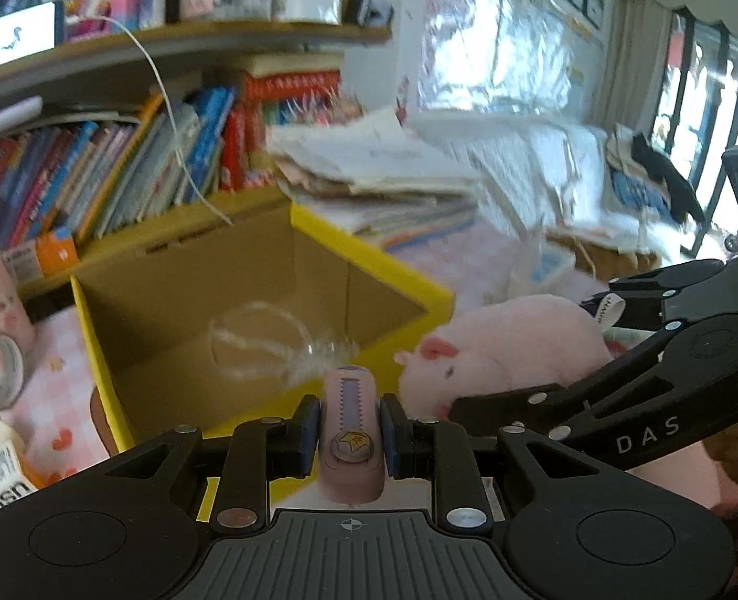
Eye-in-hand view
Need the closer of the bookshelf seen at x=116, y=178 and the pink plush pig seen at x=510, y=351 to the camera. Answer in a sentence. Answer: The pink plush pig is the nearer one.
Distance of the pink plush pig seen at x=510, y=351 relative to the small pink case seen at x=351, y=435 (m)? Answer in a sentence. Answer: They're about 0.089 meters apart.
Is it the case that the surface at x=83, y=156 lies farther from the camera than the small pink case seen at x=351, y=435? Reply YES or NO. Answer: YES
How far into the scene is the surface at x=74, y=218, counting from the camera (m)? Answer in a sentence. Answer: I'd say 0.438 meters.
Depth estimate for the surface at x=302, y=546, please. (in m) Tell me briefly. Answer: 0.052 meters, roughly.
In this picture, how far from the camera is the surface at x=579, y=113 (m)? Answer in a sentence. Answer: It's roughly 2.312 meters from the lens.
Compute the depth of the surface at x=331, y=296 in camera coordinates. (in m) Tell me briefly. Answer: Maybe 0.404 meters.
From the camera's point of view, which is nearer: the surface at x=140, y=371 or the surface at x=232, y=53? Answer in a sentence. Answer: The surface at x=140, y=371 is nearer.
